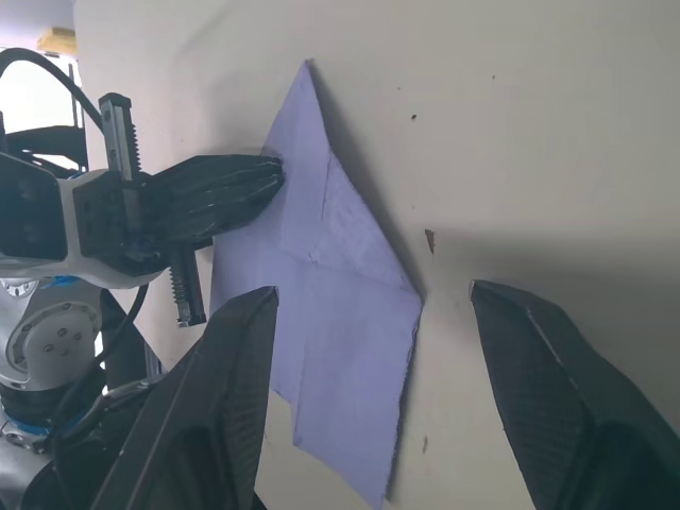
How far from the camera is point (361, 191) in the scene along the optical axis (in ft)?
0.452

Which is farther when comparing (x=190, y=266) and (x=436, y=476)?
(x=190, y=266)

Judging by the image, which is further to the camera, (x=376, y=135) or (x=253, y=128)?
(x=253, y=128)

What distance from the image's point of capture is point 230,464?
0.205ft

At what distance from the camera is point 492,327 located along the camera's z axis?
8.5cm

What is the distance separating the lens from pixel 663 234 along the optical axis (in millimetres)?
78

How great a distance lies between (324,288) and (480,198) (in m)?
0.076

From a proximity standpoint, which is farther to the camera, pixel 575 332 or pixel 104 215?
pixel 104 215

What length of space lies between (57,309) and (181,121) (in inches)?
5.52

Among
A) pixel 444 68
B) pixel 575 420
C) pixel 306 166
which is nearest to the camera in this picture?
pixel 575 420

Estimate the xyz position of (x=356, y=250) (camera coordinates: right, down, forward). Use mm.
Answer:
(5, -1, 143)

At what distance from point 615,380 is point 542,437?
0.015 meters

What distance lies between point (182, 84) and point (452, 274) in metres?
0.229

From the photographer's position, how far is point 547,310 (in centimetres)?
7.4

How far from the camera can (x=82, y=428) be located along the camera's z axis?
30.4 cm

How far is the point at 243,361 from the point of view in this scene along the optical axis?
7.0 cm

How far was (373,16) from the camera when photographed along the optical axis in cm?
12.7

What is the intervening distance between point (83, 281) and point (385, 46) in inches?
8.95

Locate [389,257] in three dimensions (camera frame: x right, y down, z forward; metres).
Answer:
(0.015, 0.002, 0.131)

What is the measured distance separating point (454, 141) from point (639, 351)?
6.4 cm

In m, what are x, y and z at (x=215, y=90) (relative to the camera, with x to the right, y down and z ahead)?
(-0.070, -0.090, 0.229)

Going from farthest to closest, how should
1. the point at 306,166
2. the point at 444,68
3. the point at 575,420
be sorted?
the point at 306,166
the point at 444,68
the point at 575,420

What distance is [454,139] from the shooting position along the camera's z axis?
110mm
